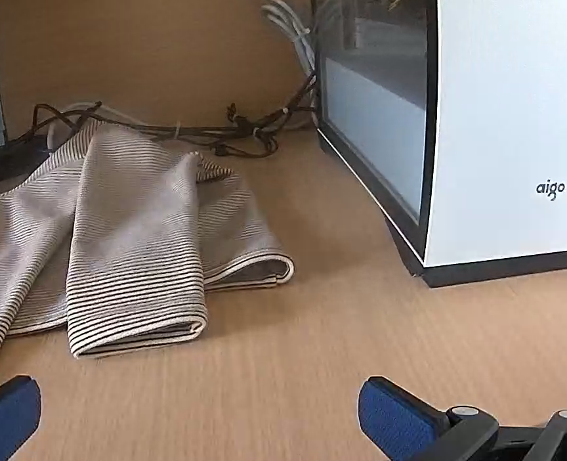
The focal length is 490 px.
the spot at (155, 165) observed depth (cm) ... 49.4
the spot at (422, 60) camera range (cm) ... 31.6
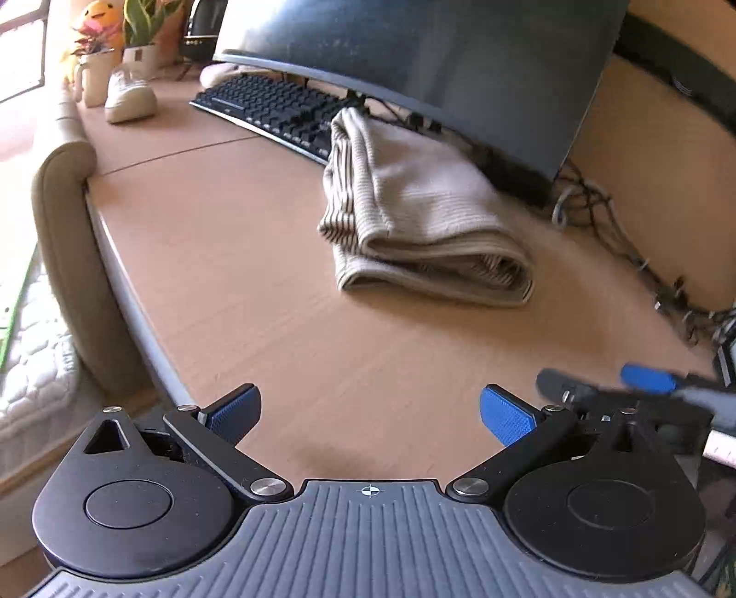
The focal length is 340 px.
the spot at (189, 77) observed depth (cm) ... 77.4
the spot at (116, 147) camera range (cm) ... 35.2
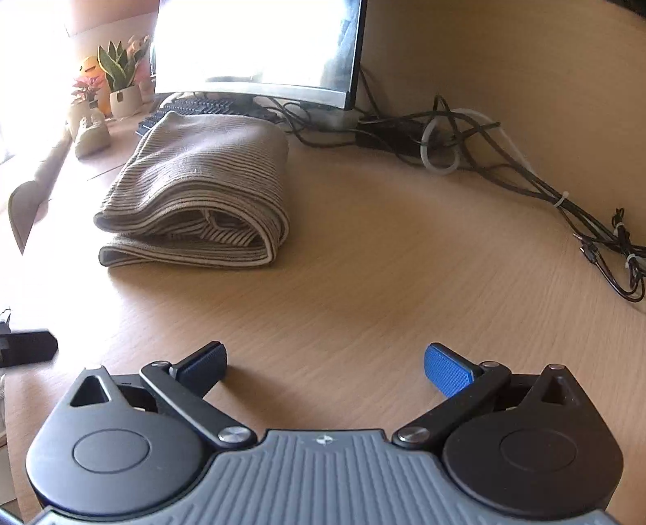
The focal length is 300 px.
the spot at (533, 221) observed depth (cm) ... 26.3
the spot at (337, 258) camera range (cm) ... 21.6
